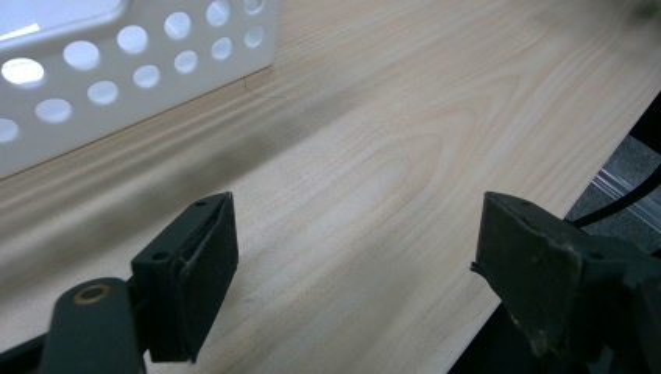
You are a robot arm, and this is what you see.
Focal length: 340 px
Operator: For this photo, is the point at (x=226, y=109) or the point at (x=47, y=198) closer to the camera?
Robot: The point at (x=47, y=198).
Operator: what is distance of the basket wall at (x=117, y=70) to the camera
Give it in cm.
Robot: Roughly 10.9 cm.
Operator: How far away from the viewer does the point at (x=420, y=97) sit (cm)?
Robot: Roughly 17.0 cm.
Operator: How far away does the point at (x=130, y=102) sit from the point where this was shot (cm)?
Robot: Roughly 12.2 cm.
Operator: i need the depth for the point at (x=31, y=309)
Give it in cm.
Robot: Roughly 9.8 cm.
